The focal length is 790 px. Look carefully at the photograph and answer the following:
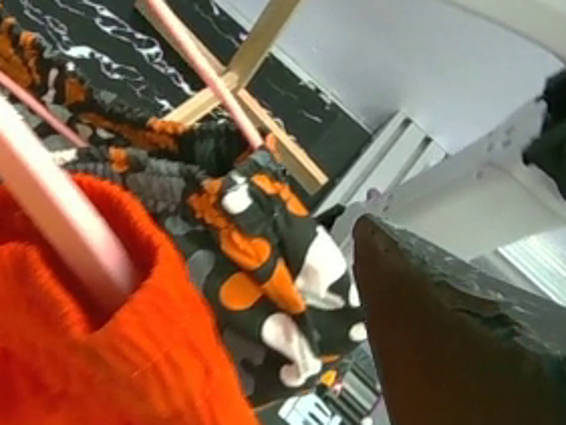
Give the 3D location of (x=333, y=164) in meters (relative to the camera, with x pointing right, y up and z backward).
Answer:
(0.050, 0.051, -0.836)

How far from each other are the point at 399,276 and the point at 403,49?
2.456 ft

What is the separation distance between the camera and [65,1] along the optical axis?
76.6 centimetres

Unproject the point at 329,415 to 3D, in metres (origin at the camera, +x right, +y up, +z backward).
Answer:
(0.036, -0.170, -0.702)

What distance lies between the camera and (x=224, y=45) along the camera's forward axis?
83.6 centimetres

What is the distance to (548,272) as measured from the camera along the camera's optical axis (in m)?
0.899

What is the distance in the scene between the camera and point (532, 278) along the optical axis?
88.6 cm

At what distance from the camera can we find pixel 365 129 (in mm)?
889

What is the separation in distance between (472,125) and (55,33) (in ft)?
1.481

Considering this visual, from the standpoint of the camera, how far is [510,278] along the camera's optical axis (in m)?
0.874

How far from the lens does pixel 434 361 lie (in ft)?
0.397

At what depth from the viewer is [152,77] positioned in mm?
773

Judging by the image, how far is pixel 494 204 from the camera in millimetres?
465

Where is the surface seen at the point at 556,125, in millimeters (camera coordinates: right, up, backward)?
(136, 45, -421)
